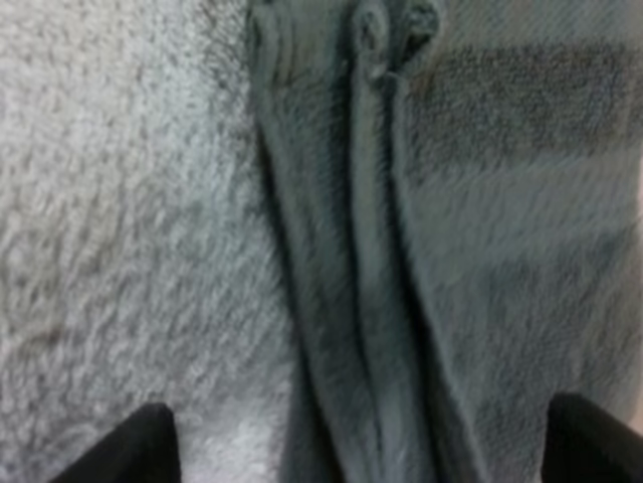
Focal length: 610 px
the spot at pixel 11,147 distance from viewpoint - 9 cm.
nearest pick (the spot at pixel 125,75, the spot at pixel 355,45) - The spot at pixel 125,75.
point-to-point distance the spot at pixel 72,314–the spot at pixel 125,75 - 4 cm.
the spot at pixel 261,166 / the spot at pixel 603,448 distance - 8 cm.
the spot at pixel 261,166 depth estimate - 13 cm.
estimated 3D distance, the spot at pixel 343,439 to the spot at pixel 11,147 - 9 cm.
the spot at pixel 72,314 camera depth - 10 cm.
